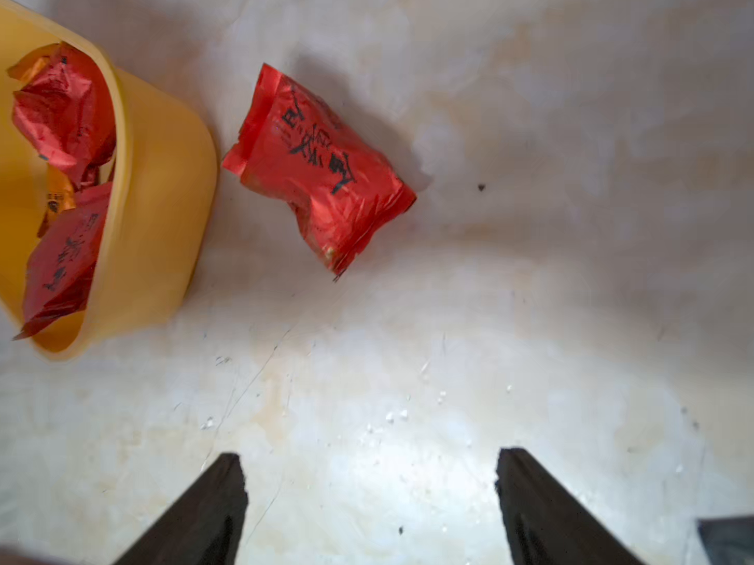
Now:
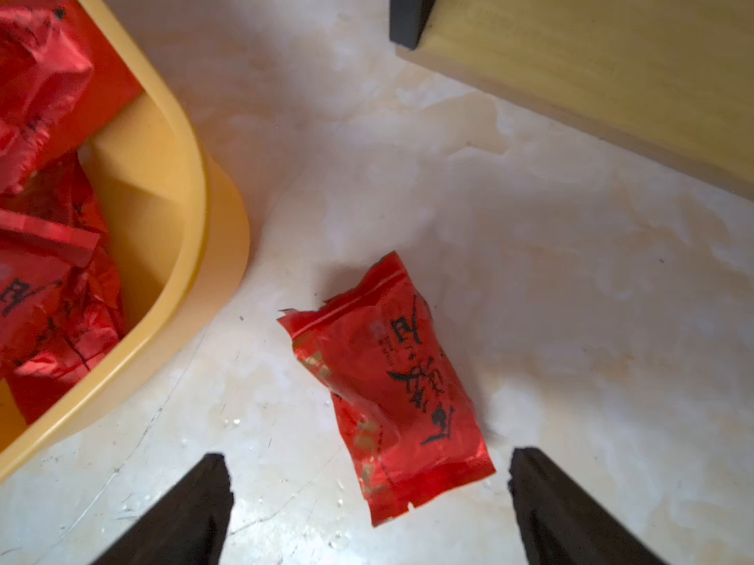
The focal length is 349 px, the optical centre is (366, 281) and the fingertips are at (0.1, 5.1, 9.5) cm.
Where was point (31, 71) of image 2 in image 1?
[71, 104]
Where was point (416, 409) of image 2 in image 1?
[315, 167]
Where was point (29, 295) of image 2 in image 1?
[100, 220]
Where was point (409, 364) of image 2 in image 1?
[301, 137]
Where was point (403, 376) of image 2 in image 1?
[298, 147]
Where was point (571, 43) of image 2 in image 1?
out of view
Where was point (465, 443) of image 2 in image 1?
[374, 180]
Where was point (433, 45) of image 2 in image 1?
out of view
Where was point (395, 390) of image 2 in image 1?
[299, 162]
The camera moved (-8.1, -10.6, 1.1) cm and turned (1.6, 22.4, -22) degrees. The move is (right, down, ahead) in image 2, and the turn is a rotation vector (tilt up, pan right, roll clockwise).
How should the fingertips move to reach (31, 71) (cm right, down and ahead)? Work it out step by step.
Match in image 1: (71, 104)
Lens distortion: small
Without the rotation = (71, 104) rotated by (-1.6, -22.4, 22) degrees = (-114, -154)
Shift in y = -154 - 71 = -225 px
Pixels from centre = -154 - 281 = -435 px
Depth = (focal length · move down - pixels from centre · move ahead) / shift = (349 · (-10.6) - (-435) · 1.1) / (-225) = (-3699.4 - (-478.5)) / (-225) = -3220.9 / (-225) = 14.3 cm
Right of the camera ≈ -13.8 cm
Down from the camera ≈ -8.1 cm
From the fingertips = (right, down, depth) - fingertips = (-13.8, -8.1, 14.3) - (0.1, 5.1, 9.5) = (-13.9, -13.2, 4.8) cm
Between the fingers? no
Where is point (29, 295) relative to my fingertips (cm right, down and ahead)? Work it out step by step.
Match in image 1: (100, 220)
Lens distortion: small
Without the rotation = (100, 220) rotated by (-1.6, -22.4, 22) degrees = (-142, 23)
Shift in y = 23 - 295 = -272 px
Pixels from centre = 23 - 281 = -258 px
Depth = (focal length · move down - pixels from centre · move ahead) / shift = (349 · (-10.6) - (-258) · 1.1) / (-272) = (-3699.4 - (-283.8)) / (-272) = -3415.6 / (-272) = 12.6 cm
Right of the camera = (x - centre x) · depth / focal length = (29 - 366) · 12.6 / 349 = -12.2 cm
Down from the camera = (y - centre y) · depth / focal length = (295 - 281) · 12.6 / 349 = 0.5 cm
From the fingertips = (right, down, depth) - fingertips = (-12.2, 0.5, 12.6) - (0.1, 5.1, 9.5) = (-12.3, -4.6, 3.1) cm
Between the fingers? no
